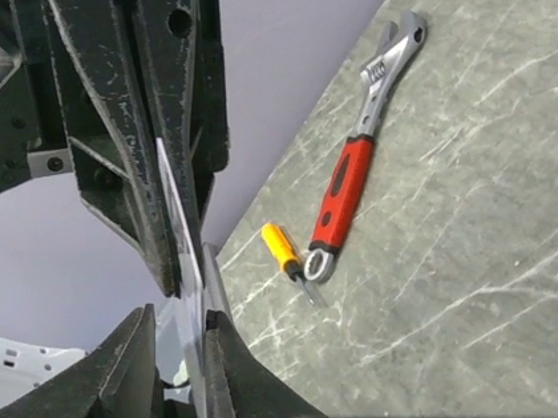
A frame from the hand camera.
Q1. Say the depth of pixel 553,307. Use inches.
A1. 12.7 in

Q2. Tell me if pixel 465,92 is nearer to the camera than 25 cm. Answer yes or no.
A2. no

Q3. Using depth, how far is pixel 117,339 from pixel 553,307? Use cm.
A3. 27.3 cm

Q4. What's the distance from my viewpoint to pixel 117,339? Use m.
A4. 0.114 m

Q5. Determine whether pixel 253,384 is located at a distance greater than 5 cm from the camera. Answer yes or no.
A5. yes

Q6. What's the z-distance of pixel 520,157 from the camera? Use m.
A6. 0.384 m

